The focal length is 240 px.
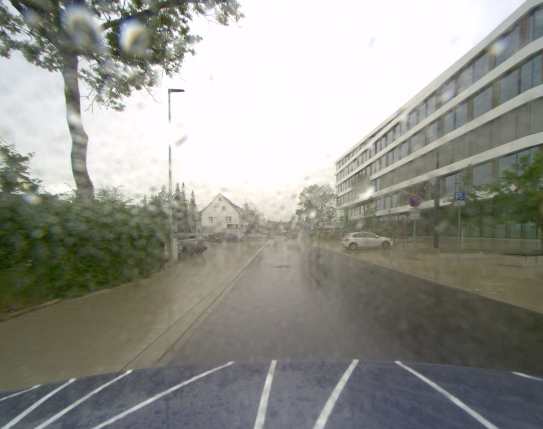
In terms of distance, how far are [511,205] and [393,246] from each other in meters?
7.30

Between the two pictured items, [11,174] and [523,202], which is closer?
[11,174]

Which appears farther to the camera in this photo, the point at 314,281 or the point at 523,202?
the point at 523,202

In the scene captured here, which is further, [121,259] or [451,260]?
[451,260]

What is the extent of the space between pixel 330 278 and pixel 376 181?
53.5m

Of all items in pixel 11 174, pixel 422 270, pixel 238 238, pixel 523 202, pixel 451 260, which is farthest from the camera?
pixel 238 238

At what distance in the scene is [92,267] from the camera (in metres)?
6.19

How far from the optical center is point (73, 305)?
553cm

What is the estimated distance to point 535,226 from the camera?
13739 millimetres

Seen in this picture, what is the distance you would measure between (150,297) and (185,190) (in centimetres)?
6250

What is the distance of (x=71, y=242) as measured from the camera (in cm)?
581

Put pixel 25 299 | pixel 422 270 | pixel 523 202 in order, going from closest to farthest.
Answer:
1. pixel 25 299
2. pixel 422 270
3. pixel 523 202

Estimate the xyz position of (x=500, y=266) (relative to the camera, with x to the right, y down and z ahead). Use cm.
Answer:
(916, 207, 934)

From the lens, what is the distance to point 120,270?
7.15m

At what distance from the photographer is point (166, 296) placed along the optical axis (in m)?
6.40

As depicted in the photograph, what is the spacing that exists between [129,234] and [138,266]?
1.16m

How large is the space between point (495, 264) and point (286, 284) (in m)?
10.9

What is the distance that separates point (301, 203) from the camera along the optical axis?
2388 inches

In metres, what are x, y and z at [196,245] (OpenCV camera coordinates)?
(-5.10, 2.15, 16.40)

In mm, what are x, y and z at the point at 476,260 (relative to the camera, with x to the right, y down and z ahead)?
(10034, 2247, 11440)

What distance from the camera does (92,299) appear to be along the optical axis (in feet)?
19.8

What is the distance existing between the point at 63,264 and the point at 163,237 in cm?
402

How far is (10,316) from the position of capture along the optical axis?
455 cm
